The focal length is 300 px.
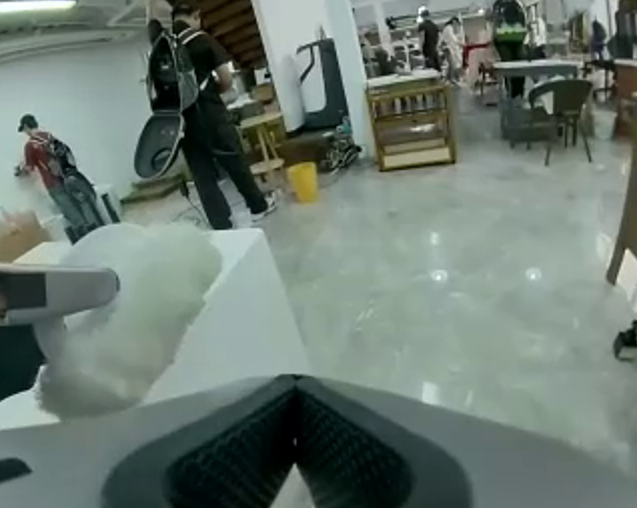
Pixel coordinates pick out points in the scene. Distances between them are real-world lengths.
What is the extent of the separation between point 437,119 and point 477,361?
2154mm

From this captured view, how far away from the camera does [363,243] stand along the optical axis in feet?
5.55

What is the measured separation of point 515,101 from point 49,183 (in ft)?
16.33

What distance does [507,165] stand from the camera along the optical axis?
2.18 metres

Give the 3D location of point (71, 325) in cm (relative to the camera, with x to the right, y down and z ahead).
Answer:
(-16.0, 4.9, 16.0)

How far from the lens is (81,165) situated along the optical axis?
10.934 feet

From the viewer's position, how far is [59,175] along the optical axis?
8.445 ft

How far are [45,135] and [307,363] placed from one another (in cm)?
365.3

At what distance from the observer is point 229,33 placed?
3868 millimetres

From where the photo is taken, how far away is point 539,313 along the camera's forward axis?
1.01 meters

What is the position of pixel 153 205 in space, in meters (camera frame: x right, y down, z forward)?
(-2.073, -0.603, 3.439)

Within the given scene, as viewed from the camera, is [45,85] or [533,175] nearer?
[533,175]

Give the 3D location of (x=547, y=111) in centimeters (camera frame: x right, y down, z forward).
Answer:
(178.8, -106.3, 190.1)

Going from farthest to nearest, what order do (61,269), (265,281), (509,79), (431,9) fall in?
(431,9)
(509,79)
(265,281)
(61,269)

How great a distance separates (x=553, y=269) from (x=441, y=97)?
5.752 ft

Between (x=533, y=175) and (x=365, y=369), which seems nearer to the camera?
(x=365, y=369)

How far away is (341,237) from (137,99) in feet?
14.80

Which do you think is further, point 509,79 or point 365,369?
point 509,79

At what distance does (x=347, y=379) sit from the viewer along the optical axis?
98.9 cm

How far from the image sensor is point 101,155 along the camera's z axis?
141.97 inches

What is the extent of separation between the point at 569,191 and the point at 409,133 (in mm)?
1453

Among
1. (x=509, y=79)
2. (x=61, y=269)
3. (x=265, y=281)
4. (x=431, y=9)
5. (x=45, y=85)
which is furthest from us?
(x=431, y=9)

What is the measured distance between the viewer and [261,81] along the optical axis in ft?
12.04
